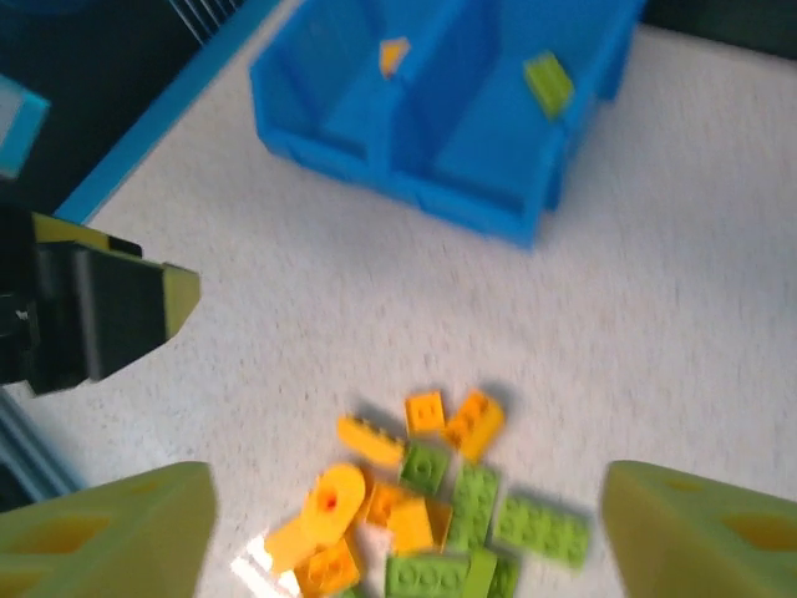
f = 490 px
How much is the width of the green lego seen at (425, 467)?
1.3 in
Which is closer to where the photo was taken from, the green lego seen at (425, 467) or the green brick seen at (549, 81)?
the green lego
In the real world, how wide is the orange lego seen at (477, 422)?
1.8 in
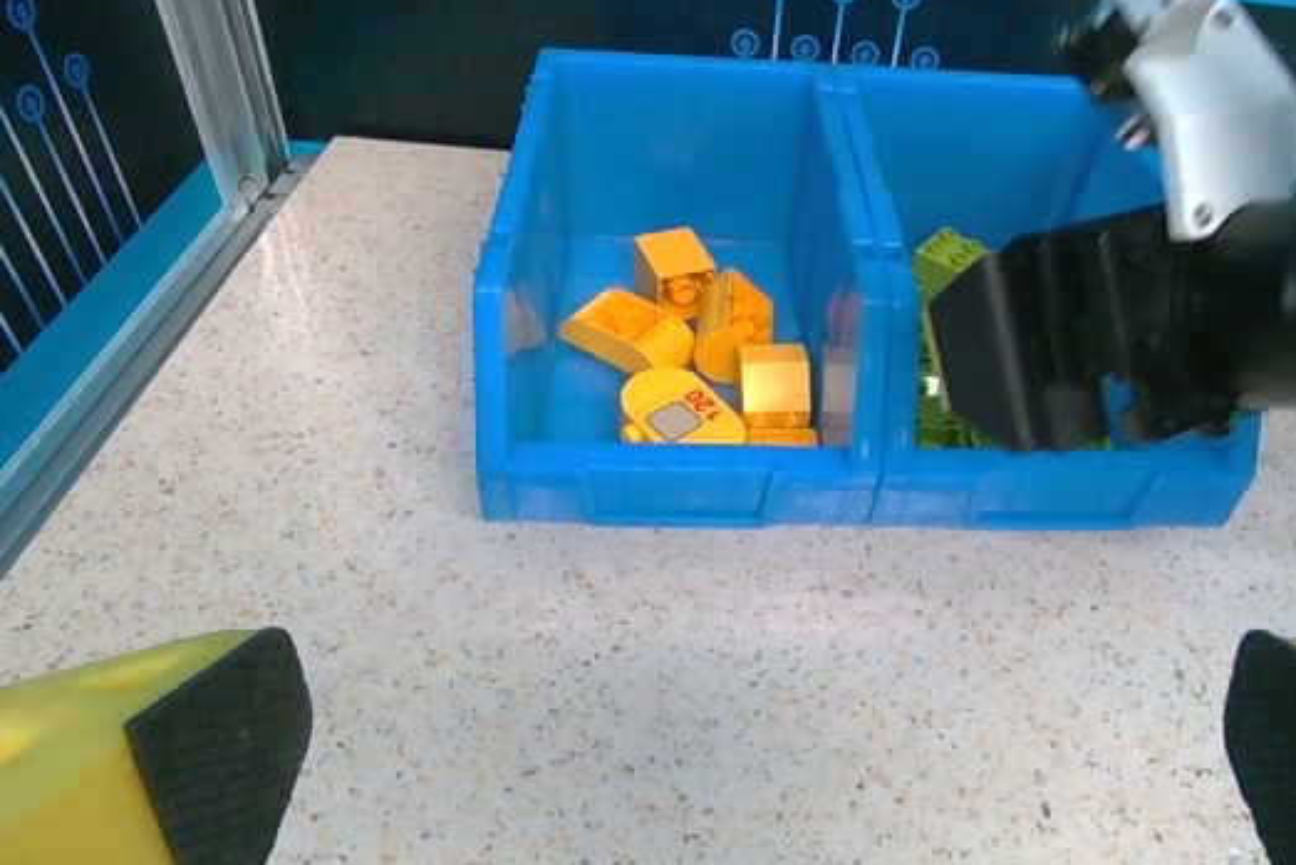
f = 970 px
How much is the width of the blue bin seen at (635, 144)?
6.0 in
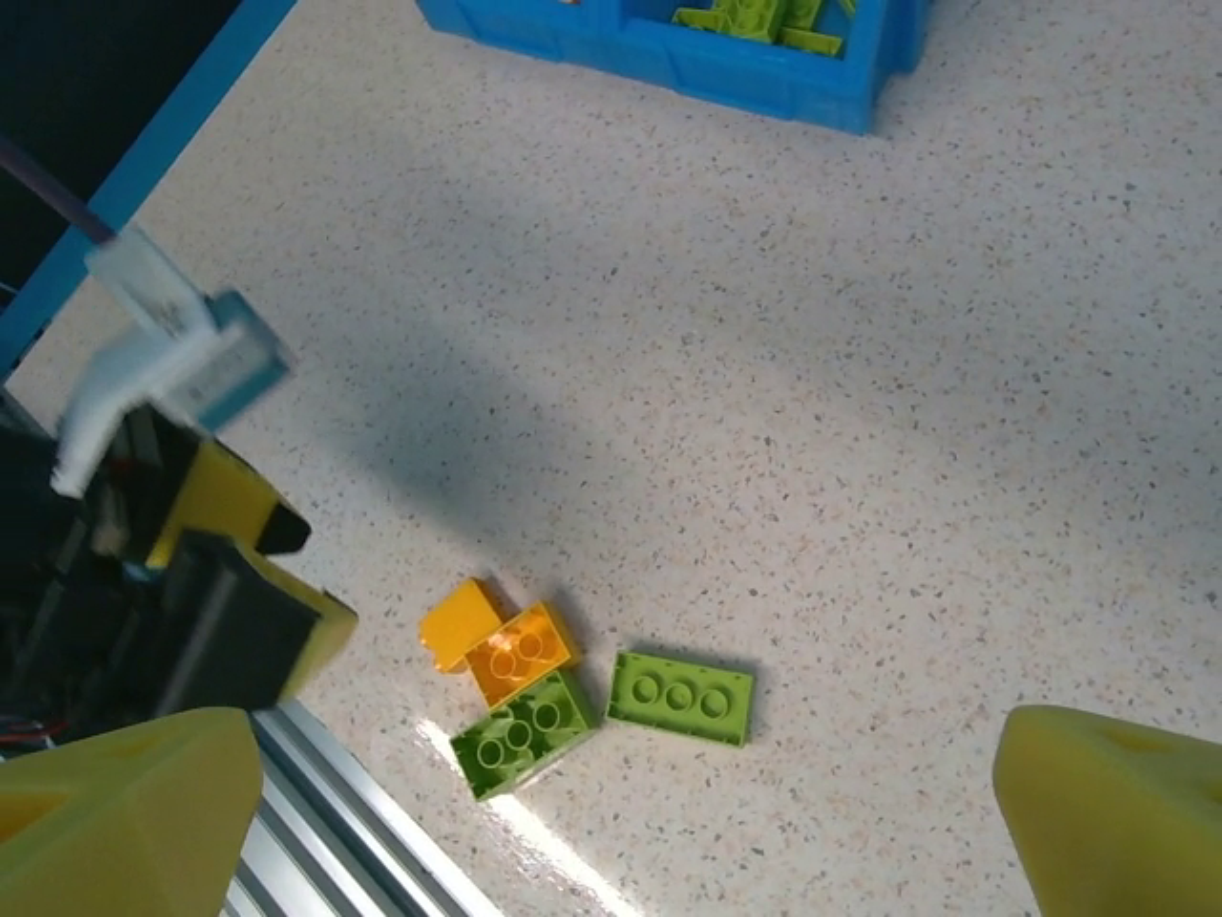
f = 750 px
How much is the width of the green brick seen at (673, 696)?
1.2 in
